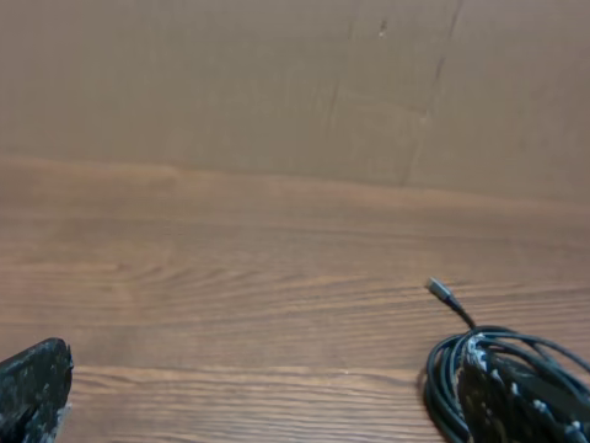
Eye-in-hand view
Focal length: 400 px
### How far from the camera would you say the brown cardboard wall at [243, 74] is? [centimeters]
55.5 cm

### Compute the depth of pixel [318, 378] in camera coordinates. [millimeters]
304 mm

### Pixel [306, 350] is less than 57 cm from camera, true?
Yes

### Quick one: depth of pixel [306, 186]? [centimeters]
61.0 cm

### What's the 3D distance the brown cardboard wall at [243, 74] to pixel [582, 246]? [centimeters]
52.7 cm

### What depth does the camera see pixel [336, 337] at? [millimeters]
344 mm

